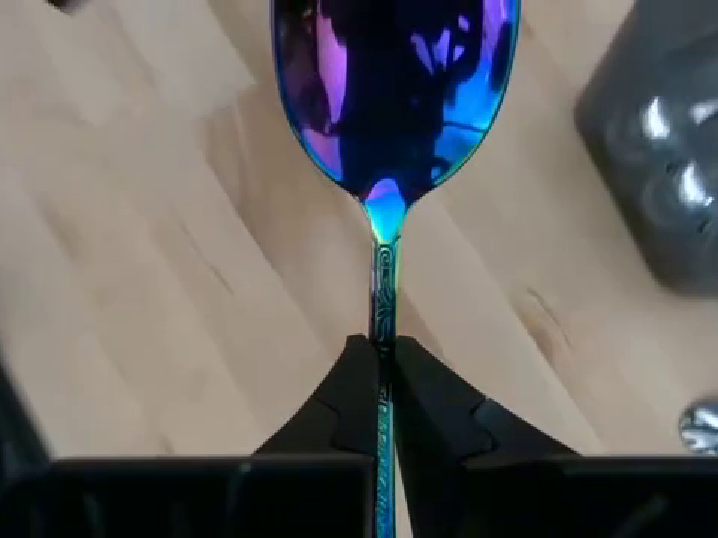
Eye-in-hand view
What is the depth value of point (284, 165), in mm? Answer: about 258 millimeters
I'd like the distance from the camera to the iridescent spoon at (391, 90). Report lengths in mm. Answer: about 97 millimeters
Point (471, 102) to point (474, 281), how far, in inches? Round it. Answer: about 6 inches
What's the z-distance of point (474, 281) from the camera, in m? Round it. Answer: about 0.25 meters
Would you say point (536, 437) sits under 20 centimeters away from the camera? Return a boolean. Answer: true
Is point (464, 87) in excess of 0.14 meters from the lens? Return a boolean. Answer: false
